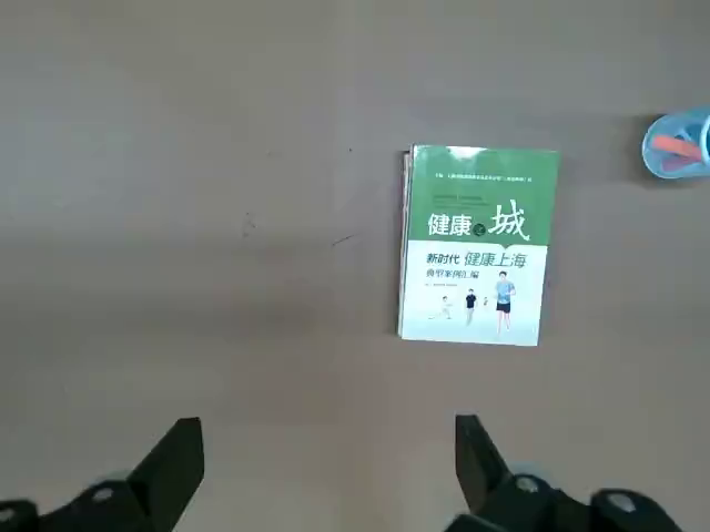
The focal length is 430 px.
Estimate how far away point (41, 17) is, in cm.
52.0
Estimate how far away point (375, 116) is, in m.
0.539
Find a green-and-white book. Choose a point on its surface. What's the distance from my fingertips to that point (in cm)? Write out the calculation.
Where the fingertips would meet: at (332, 418), depth ~ 15.6 cm
Green-and-white book: at (476, 245), depth ~ 52.4 cm
Forward = object depth - fingertip depth = 52.4 - 15.6 = 36.8 cm
Right of the fingertips ~ 15.5 cm
Down from the fingertips ~ -8.2 cm
Distance = sqrt(forward**2 + right**2 + down**2) = sqrt(36.8**2 + 15.5**2 + (-8.2)**2) = 40.8 cm
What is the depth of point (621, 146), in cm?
54.5
